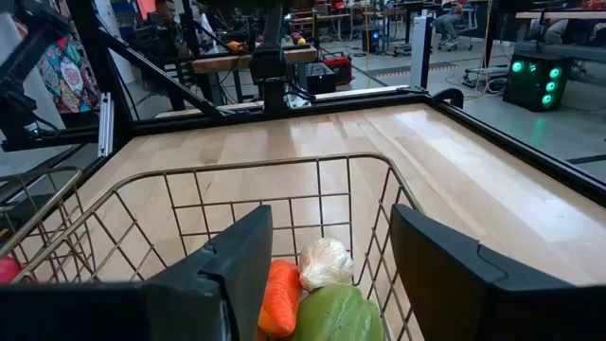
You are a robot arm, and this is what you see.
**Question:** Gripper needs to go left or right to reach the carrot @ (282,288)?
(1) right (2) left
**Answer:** 2

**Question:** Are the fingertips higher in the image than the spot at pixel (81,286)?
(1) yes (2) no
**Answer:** 1

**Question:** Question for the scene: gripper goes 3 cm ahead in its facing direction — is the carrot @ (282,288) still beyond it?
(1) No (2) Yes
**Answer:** 2

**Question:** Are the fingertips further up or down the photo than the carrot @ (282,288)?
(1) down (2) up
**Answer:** 2

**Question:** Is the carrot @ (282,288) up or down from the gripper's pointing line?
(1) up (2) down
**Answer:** 2

